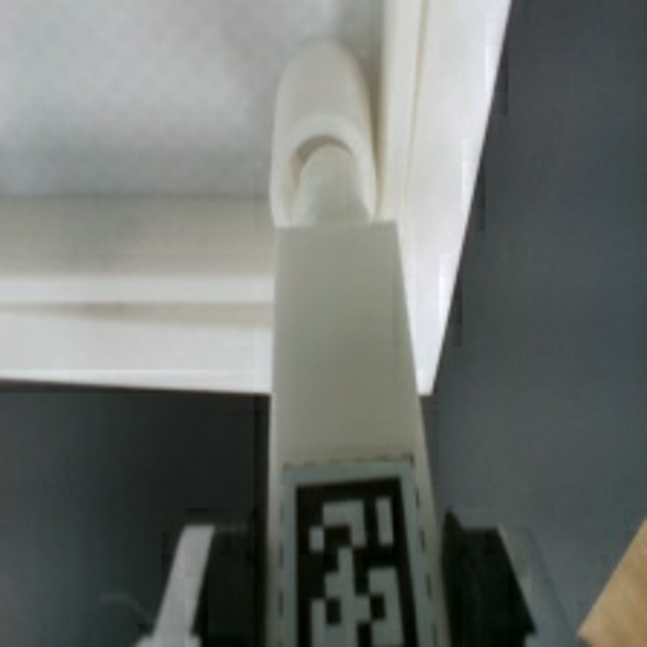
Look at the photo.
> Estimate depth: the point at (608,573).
30.2 centimetres.
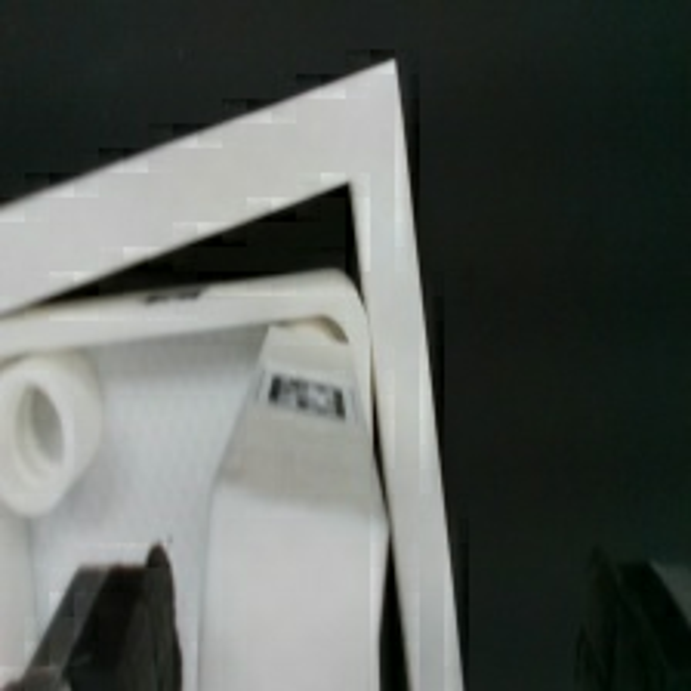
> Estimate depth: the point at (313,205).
20.4 centimetres.
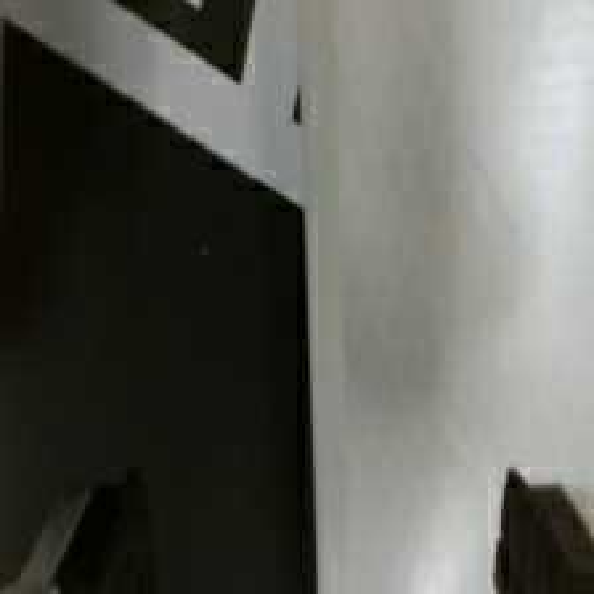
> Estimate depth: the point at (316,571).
12.1 centimetres.
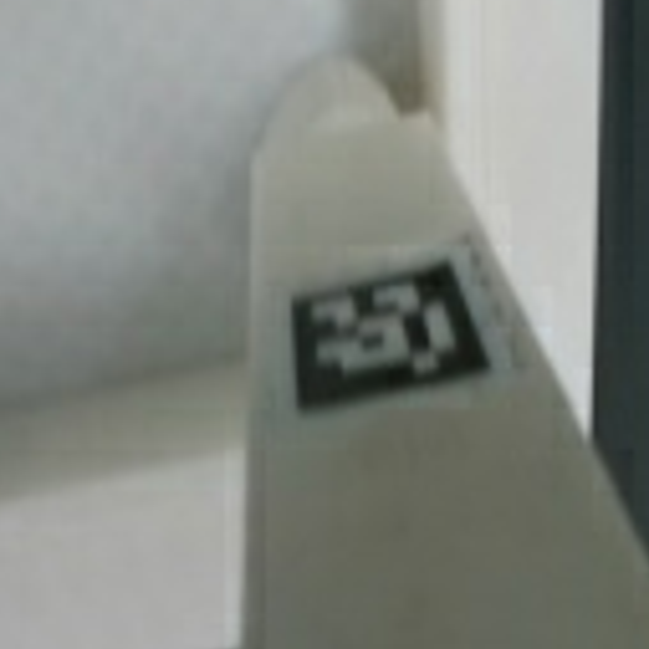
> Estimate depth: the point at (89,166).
16.7 centimetres.
